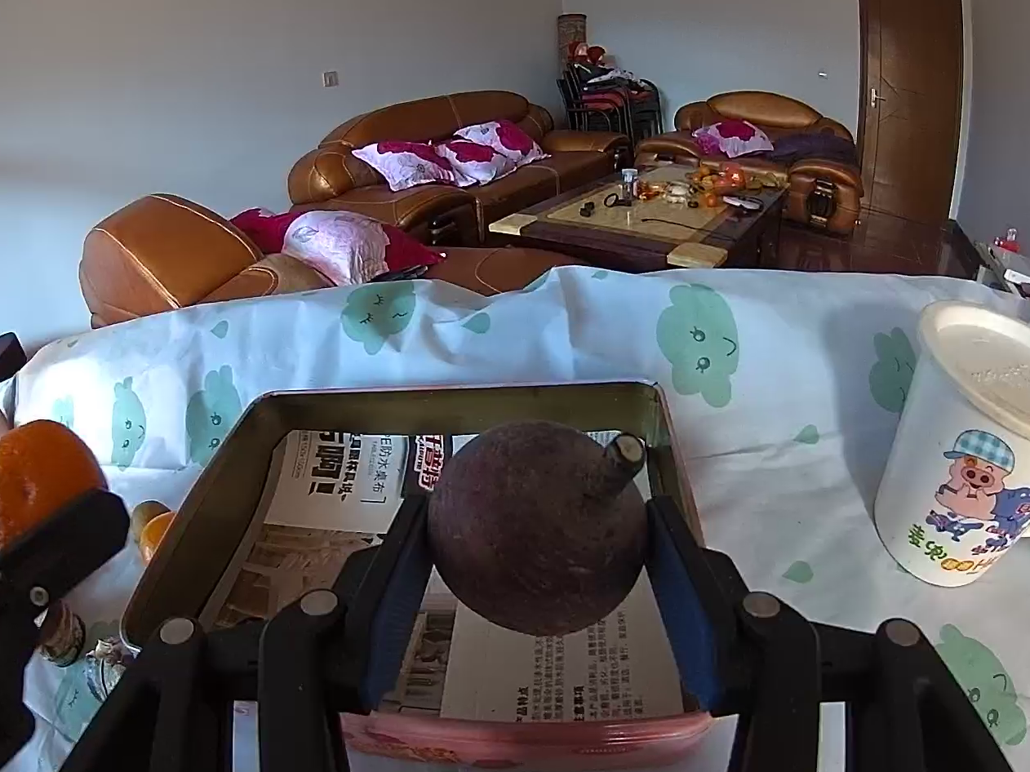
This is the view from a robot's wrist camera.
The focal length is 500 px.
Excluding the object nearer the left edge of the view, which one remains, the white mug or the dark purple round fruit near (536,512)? The white mug
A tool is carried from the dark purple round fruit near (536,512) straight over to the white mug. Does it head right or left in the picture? Right
